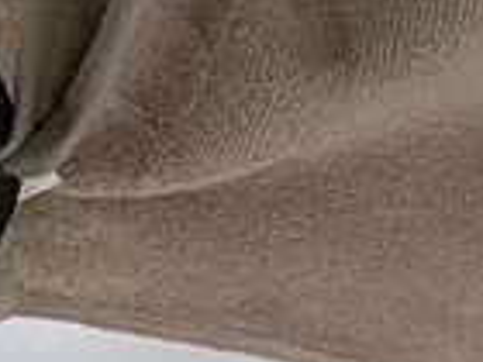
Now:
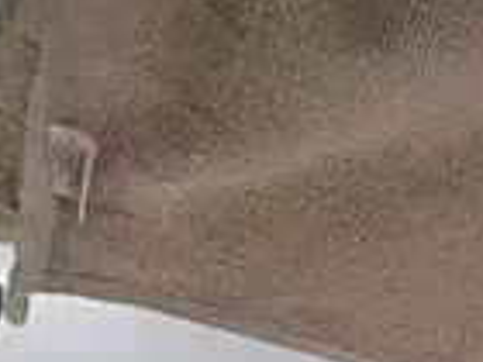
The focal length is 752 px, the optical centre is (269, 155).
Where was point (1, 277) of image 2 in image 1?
out of view
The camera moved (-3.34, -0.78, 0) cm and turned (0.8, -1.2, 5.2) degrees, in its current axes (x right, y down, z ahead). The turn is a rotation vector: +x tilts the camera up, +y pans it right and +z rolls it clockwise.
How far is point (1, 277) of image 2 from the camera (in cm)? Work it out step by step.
Match in image 1: out of view, so can't triangulate
Depth by eye ≈ 30.4 cm
